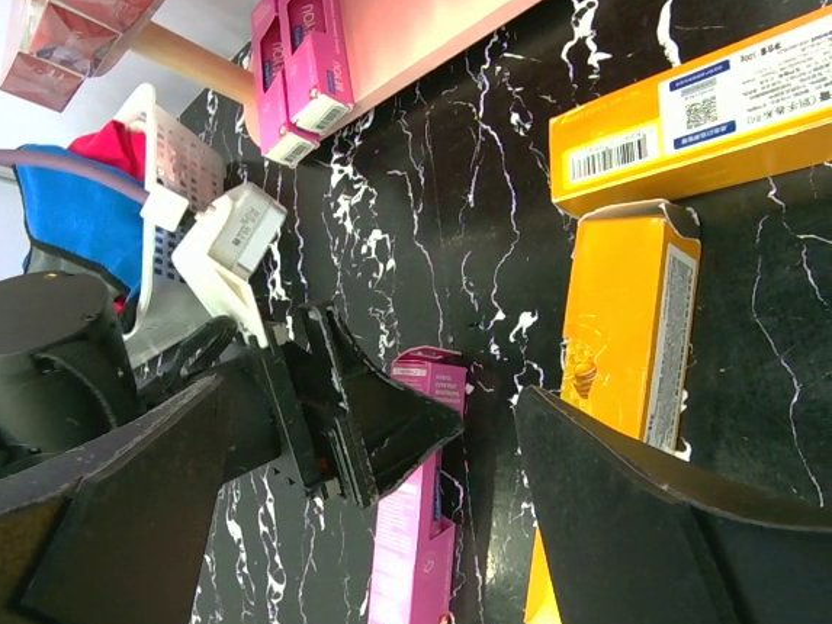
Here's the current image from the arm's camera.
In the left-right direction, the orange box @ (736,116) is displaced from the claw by 0.15 m right.
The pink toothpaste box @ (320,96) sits 0.33 m from the gripper's fingertips.
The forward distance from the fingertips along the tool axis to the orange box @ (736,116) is 0.13 m.
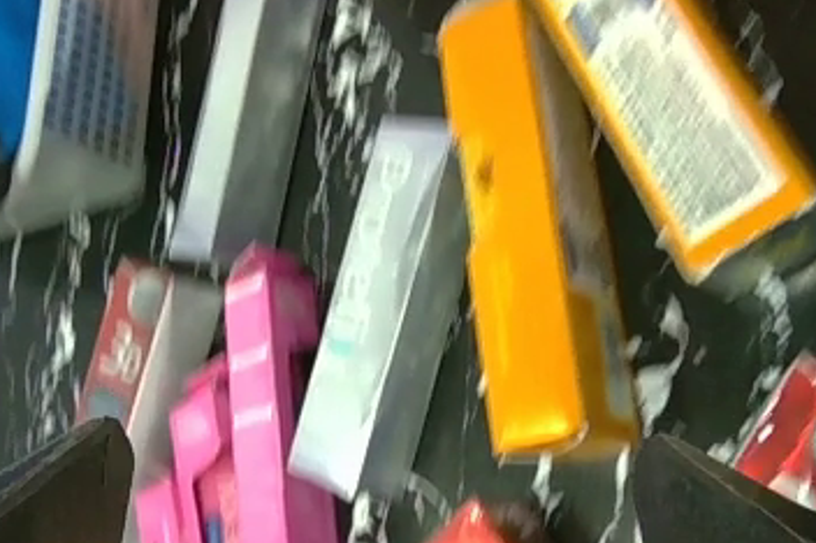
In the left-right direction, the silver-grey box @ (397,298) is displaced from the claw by 0.01 m right.
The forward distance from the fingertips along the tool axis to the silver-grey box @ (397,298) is 0.19 m.
